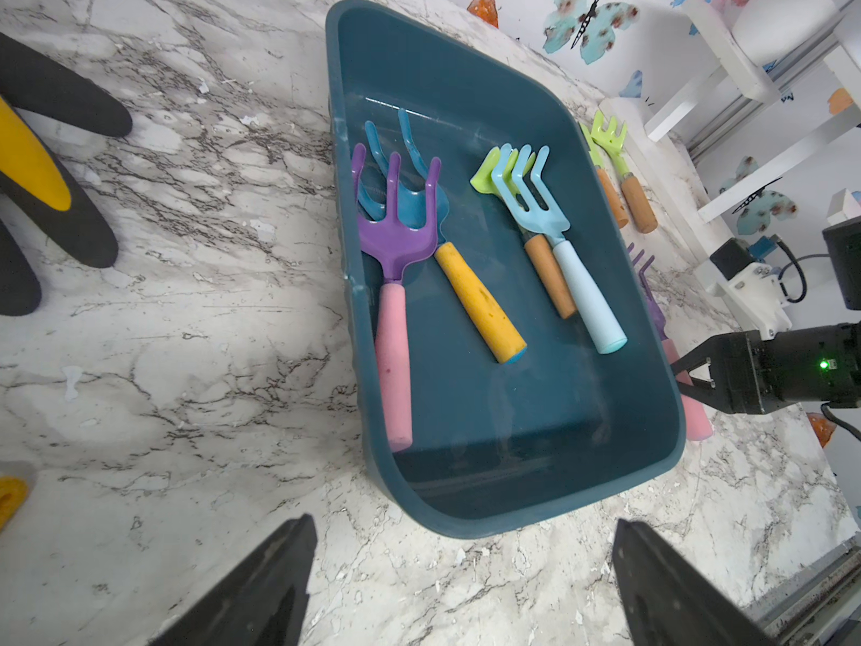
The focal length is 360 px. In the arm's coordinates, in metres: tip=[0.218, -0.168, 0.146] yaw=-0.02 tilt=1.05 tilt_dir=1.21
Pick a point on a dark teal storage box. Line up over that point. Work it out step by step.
Dark teal storage box: pixel (538, 436)
Where the gripper would land: (340, 536)
Gap right in the picture: about 0.143 m
Gap up in the picture: about 0.065 m
Picture right, in the arm's axes = (cos(yaw), sin(yaw)) = (cos(-0.02), sin(-0.02)) = (1.000, -0.020)
Picture up, in the arm's axes = (-sin(yaw), cos(yaw)) = (0.020, 1.000)
Move = gap right * picture right + gap up * picture up = 0.143 * (1.000, -0.020) + 0.065 * (0.020, 1.000) = (0.144, 0.062) m
Goal = tip + move = (0.218, -0.168) + (0.144, 0.062) = (0.362, -0.106) m
Distance to move = sqrt(0.144^2 + 0.062^2) = 0.157 m
Lined up before the move (within 0.02 m)? 0.157 >= 0.02, so no
